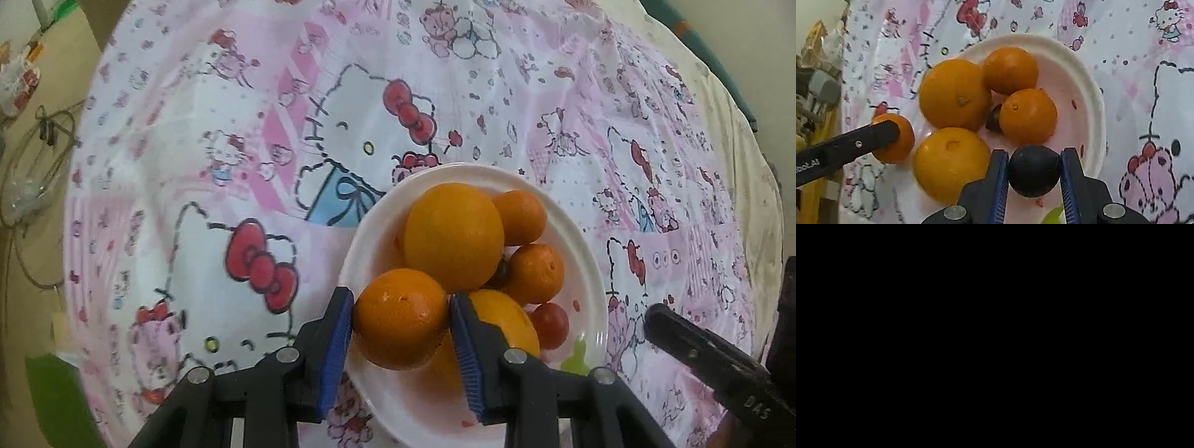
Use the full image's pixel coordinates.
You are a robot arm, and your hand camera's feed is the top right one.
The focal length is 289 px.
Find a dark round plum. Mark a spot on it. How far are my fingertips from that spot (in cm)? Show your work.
Where the fingertips would meet: at (1036, 164), depth ≈ 12.9 cm
Dark round plum: at (1035, 170), depth ≈ 10.7 cm
Ahead = object depth - fingertip depth = 10.7 - 12.9 = -2.2 cm
Right of the fingertips ≈ -0.1 cm
Down from the fingertips ≈ -0.4 cm
Distance = √(ahead² + right² + down²) = √((-2.2)² + (-0.1)² + (-0.4)²) = 2.2 cm
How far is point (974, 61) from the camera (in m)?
0.265
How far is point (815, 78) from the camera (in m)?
1.529
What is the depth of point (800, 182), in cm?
11.4
